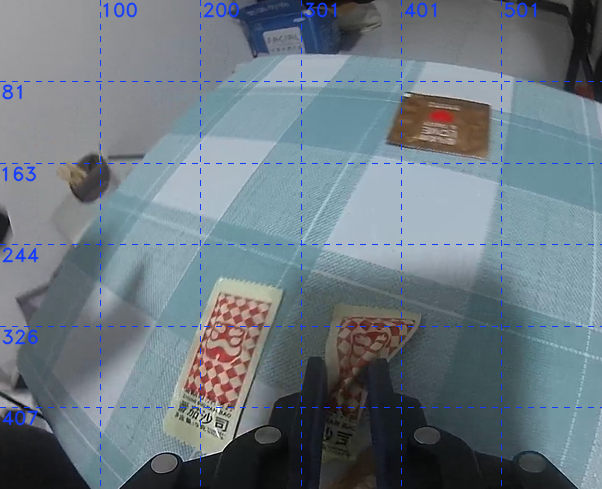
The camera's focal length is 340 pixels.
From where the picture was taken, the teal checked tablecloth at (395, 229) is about 16.3 cm away.
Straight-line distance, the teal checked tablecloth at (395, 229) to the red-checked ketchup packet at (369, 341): 6.0 cm.
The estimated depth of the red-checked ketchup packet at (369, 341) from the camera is 13.0 cm.
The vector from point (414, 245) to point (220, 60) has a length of 119.4 cm.
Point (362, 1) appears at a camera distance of 111.1 cm.
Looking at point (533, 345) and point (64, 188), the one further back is point (64, 188).
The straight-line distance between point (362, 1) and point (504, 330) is 143.2 cm.
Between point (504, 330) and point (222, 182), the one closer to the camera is point (504, 330).
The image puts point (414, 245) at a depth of 15.4 cm.
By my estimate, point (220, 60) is 108.2 cm from the camera.
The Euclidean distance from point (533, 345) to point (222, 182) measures 20.0 cm.
